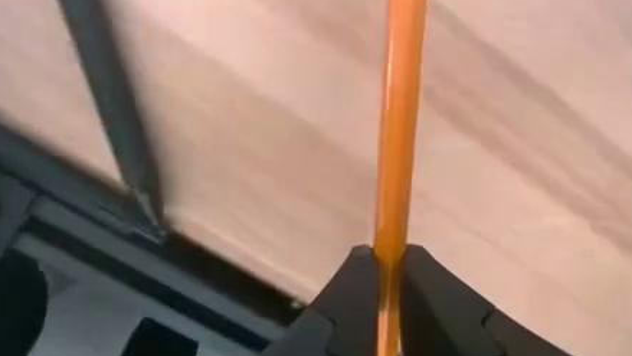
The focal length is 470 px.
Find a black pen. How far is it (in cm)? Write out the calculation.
Pixel: (98, 84)
Opposite edges: (88, 83), (127, 70)
Size in pixels = sqrt((127 - 88)^2 + (83 - 70)^2) = 41 px
True size: about 1.0 cm
Distance from the camera = focal length * true size / size in pixels = 470 * 1.0 / 41 = 11.5 cm
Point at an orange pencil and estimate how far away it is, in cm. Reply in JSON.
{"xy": [402, 84], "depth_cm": 8.1}
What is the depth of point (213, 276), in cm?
13.9
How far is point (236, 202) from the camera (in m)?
0.136
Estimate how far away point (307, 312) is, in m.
0.068
